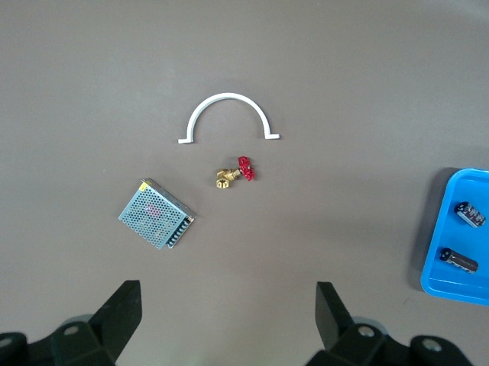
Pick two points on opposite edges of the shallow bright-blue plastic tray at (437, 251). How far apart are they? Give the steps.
Actual span ≈ 26.0 cm
Opposite edges: (454, 172), (454, 300)
Span in the image = 300 - 172 = 128 px
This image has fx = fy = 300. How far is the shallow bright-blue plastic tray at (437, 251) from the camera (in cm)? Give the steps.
Depth = focal length * actual span / span in the image = 300 * 26.0 / 128 = 60.9 cm
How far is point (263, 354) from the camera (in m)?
0.678
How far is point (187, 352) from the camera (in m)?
0.692
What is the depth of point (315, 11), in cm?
55.2
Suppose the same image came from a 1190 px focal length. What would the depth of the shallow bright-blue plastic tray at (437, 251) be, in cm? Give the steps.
Depth = focal length * actual span / span in the image = 1190 * 26.0 / 128 = 241.7 cm
